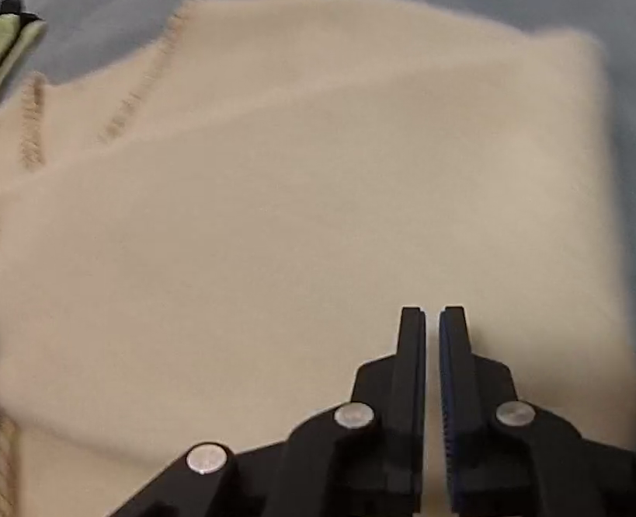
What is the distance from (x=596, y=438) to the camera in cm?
10.8

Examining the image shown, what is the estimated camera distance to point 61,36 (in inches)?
16.28

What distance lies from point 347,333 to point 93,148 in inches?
8.46

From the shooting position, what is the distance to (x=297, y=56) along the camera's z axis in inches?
9.40

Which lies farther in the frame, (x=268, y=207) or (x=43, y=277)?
(x=43, y=277)

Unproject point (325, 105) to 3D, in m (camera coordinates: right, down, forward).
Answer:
(0.002, -0.069, 0.210)

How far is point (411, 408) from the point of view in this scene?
8.5 centimetres

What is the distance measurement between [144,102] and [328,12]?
0.415 feet

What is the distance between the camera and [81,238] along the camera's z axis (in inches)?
9.33

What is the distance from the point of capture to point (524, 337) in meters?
0.129

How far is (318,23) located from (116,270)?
169mm

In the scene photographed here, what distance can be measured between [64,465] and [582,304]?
0.214 metres

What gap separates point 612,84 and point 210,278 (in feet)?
0.617

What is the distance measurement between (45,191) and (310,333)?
224 mm

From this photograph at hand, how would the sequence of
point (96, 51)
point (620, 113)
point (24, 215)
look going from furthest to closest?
point (96, 51), point (24, 215), point (620, 113)

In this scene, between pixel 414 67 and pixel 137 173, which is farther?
pixel 137 173

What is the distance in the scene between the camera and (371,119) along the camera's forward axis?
196 mm

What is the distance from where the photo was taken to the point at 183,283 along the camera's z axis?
0.194 m

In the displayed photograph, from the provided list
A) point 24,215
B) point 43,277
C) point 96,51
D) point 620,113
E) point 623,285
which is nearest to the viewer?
point 623,285

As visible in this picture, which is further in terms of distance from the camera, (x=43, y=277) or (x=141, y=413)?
(x=43, y=277)

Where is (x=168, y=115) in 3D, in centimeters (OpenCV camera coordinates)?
(-8.9, -7.8, 25.8)

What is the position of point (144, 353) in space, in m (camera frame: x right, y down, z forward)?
(-0.073, 0.040, 0.187)

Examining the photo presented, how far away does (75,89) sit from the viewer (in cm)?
33.1
